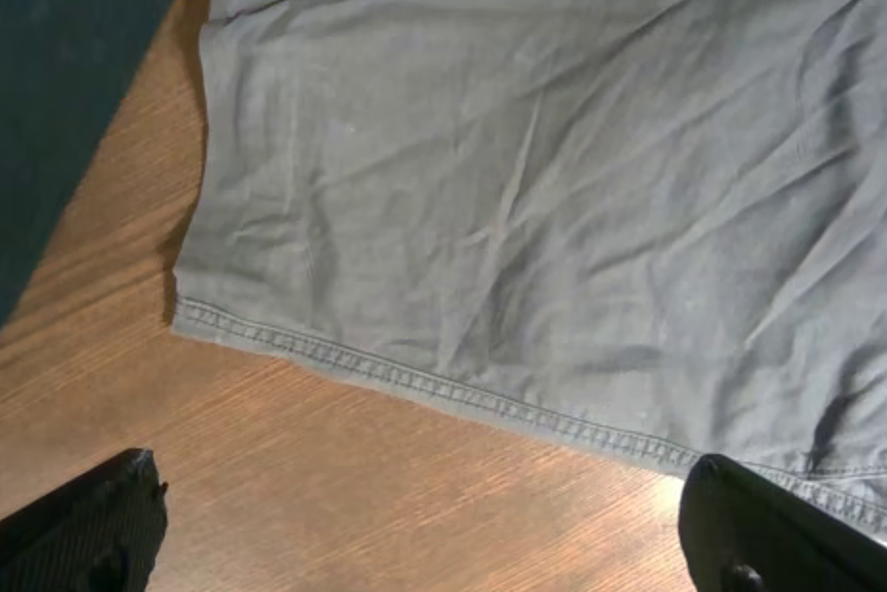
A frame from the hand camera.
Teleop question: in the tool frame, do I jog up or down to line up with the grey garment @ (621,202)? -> down
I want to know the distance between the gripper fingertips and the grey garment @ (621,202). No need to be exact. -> 0.23 m
